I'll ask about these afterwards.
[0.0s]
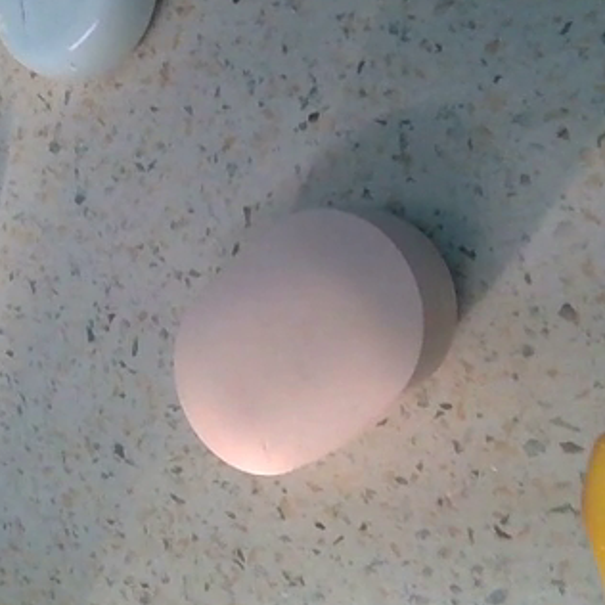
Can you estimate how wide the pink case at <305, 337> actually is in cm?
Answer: 4.0 centimetres
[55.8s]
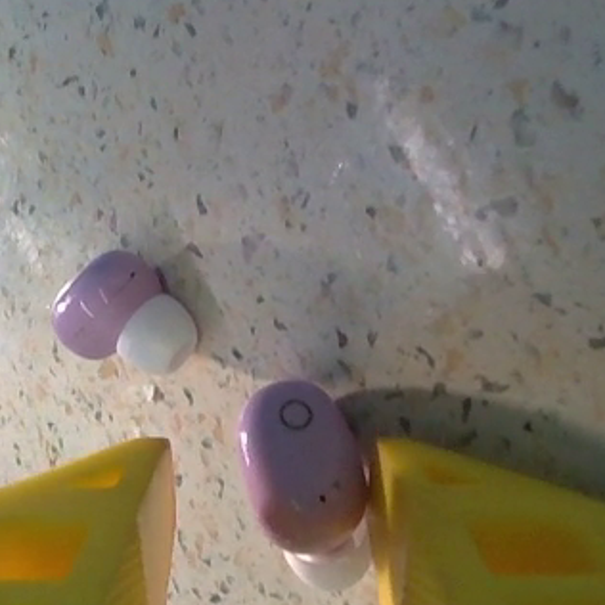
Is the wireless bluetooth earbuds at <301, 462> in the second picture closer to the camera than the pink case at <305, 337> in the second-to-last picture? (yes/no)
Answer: yes
